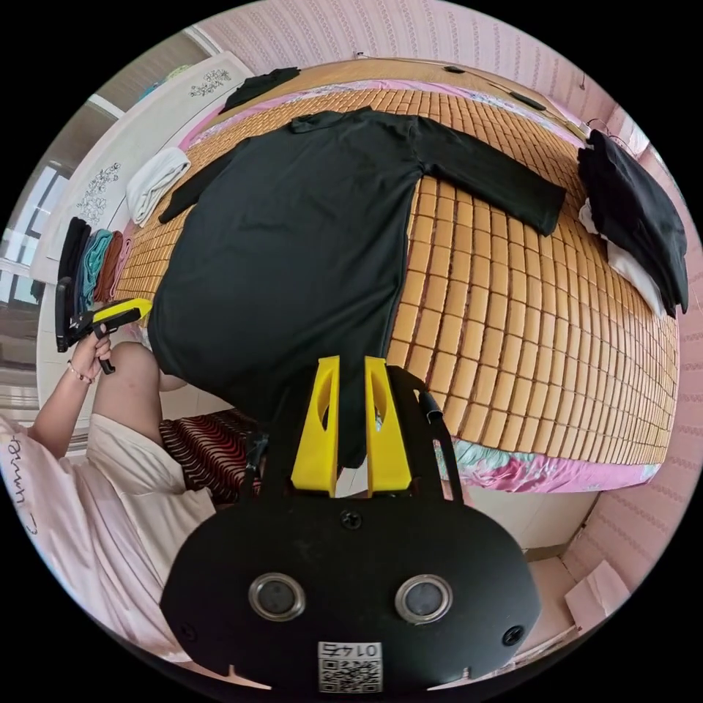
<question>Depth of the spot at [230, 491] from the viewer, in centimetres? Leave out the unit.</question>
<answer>25.5</answer>
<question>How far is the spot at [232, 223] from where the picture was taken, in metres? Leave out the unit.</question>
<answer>0.257</answer>
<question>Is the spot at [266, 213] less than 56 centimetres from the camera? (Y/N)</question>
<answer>Y</answer>
